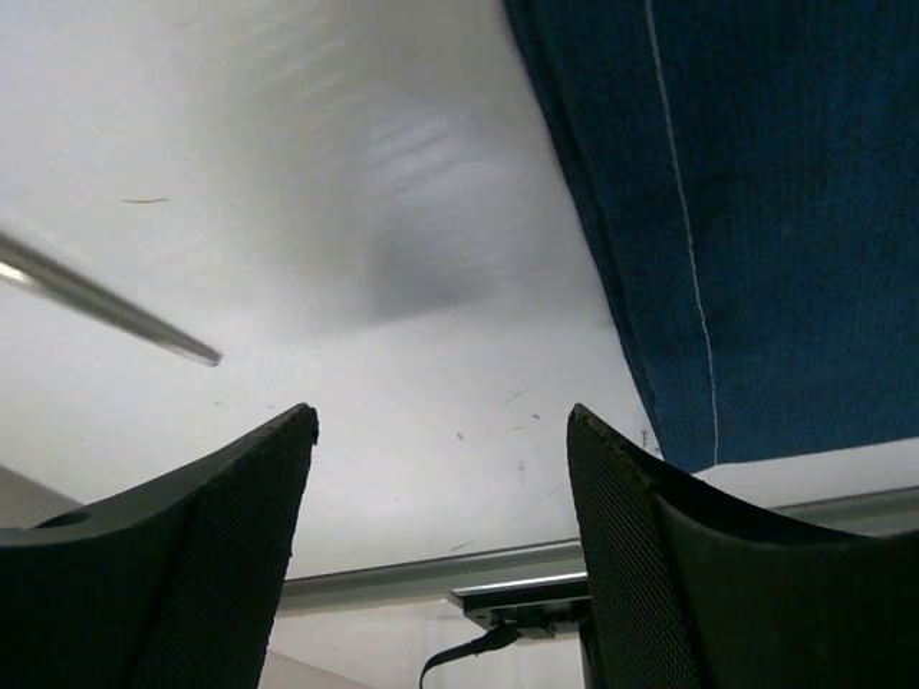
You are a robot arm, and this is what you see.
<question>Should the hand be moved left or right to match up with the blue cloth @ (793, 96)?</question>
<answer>Right.</answer>
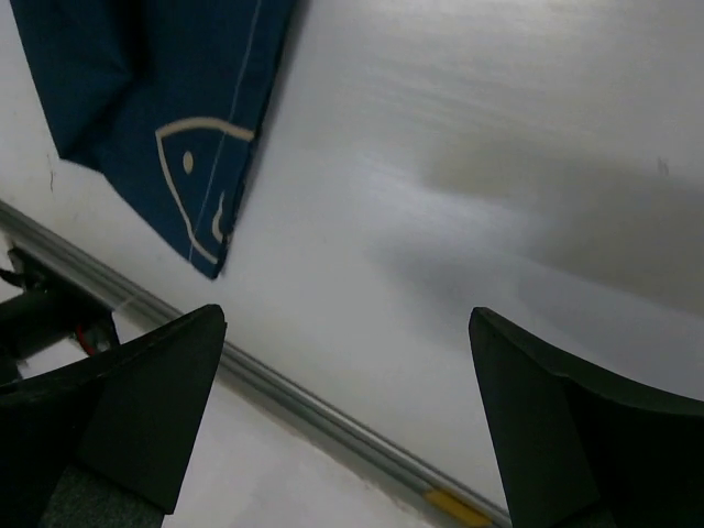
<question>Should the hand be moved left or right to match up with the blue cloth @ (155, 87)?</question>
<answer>Left.</answer>
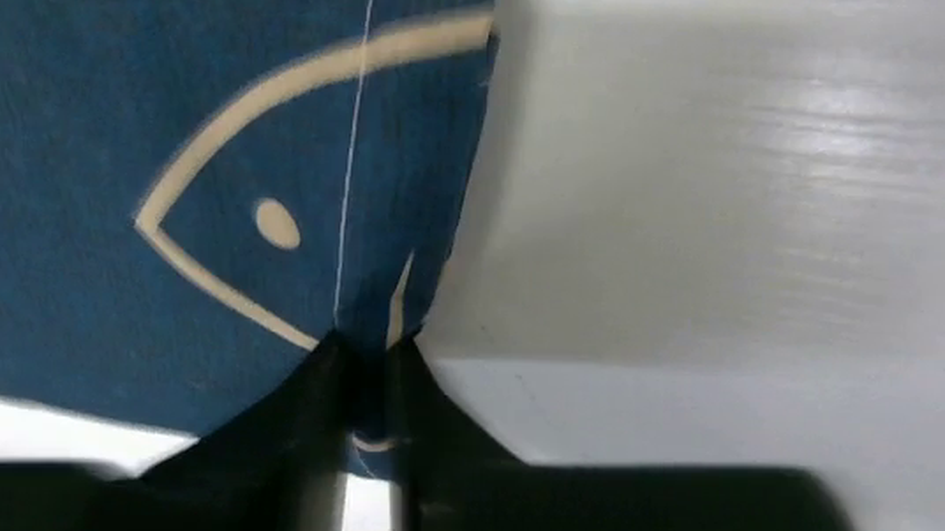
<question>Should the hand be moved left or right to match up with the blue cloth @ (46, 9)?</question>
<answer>Left.</answer>
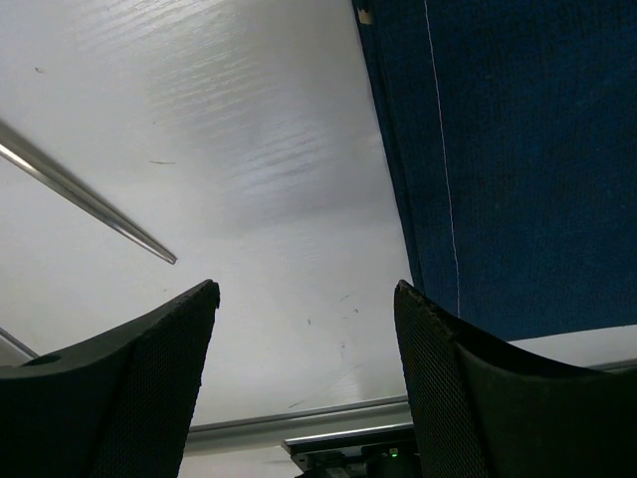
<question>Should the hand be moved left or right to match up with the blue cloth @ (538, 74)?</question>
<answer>Right.</answer>
